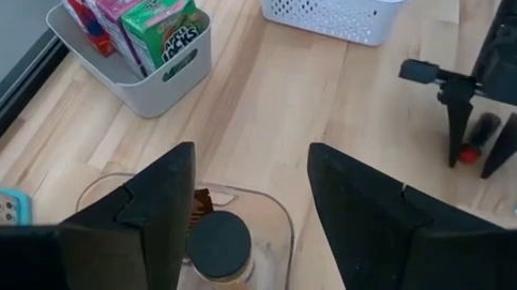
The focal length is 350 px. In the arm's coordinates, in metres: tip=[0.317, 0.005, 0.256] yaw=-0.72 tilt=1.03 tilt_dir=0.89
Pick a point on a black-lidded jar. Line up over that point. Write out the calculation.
Black-lidded jar: pixel (219, 246)
Spot straight below the gripper: below the picture
Error right in the picture: about -0.022 m
Error up in the picture: about 0.019 m
Picture right, in the arm's axes = (cos(yaw), sin(yaw)) = (cos(-0.72), sin(-0.72)) = (0.752, -0.659)
Picture up, in the arm's axes = (-sin(yaw), cos(yaw)) = (0.659, 0.752)
Move = error right * picture right + error up * picture up = -0.022 * (0.752, -0.659) + 0.019 * (0.659, 0.752) = (-0.004, 0.029) m
New position = tip + move = (0.317, 0.005) + (-0.004, 0.029) = (0.313, 0.034) m
Distance to move = sqrt((-0.004)^2 + 0.029^2) = 0.029 m
Already lined up (within 0.02 m)? 0.029 >= 0.02, so no
